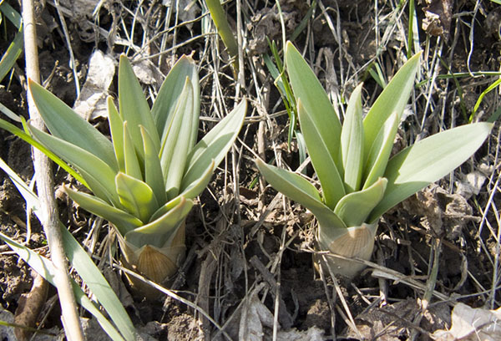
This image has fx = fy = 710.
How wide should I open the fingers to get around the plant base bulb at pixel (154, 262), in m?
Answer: 0.037 m
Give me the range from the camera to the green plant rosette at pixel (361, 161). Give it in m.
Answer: 0.369 m
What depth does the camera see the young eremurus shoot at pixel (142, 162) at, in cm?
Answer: 37.7 cm
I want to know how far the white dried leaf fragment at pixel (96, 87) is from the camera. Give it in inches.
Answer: 18.8 in
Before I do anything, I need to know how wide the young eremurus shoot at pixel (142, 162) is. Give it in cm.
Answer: 12.2 cm
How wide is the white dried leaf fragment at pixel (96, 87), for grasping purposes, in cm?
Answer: 1.7 cm
